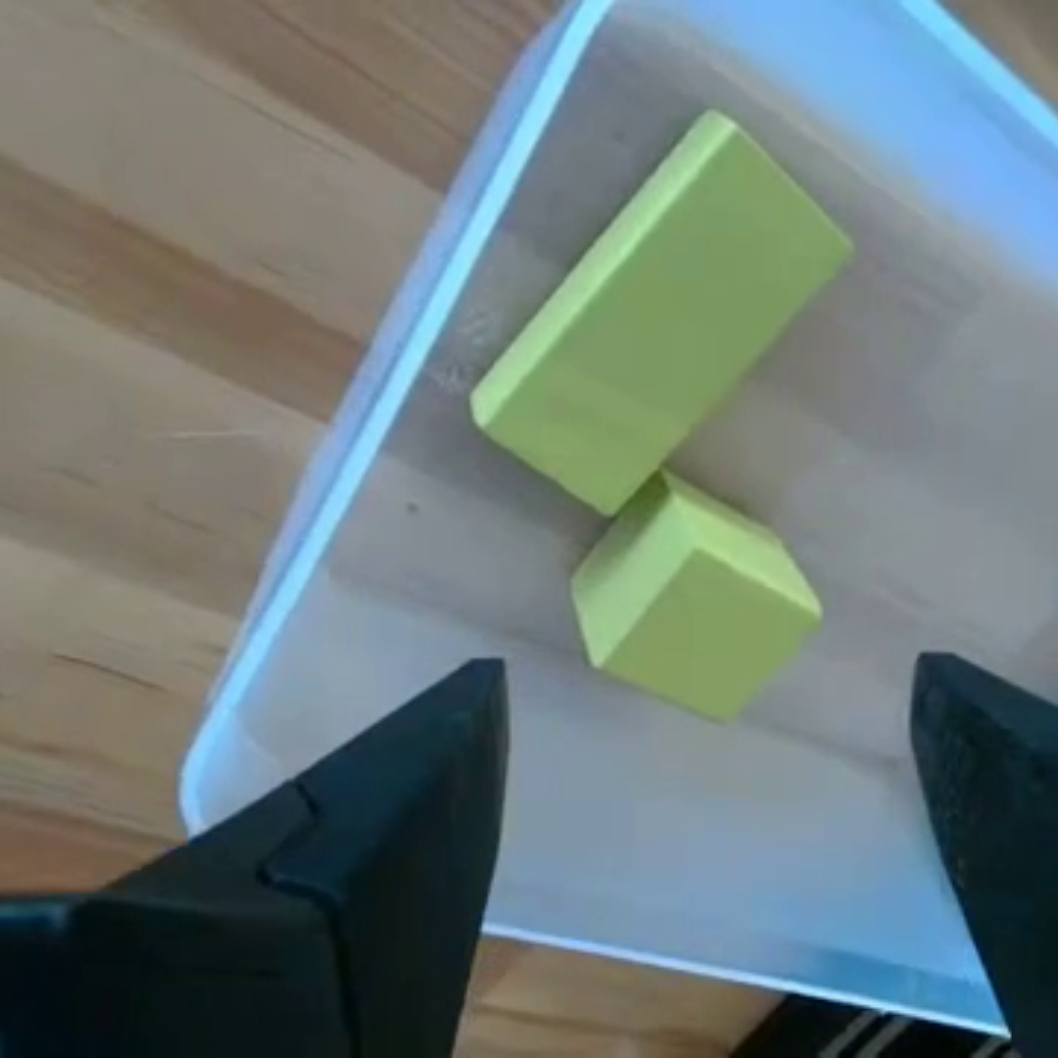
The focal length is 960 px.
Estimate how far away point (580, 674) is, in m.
0.21
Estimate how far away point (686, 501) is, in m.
0.17
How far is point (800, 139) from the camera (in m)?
0.16
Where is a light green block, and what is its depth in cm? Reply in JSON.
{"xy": [718, 251], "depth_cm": 14.7}
